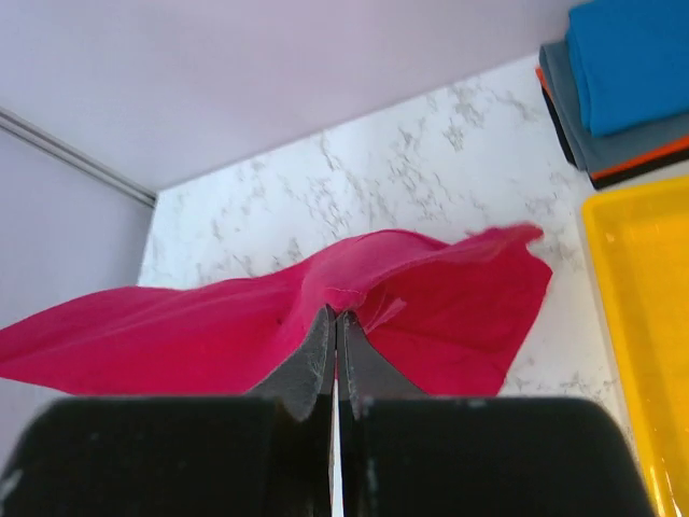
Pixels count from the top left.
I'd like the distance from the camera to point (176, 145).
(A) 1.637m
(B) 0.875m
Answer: (B)
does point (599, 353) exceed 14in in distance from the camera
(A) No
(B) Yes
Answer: (B)
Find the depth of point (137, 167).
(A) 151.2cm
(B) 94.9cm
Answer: (B)
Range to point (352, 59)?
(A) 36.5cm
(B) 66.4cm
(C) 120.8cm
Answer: (B)
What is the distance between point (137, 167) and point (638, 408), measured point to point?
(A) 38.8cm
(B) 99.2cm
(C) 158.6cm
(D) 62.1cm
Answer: (B)
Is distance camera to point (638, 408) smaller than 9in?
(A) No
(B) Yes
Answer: (A)
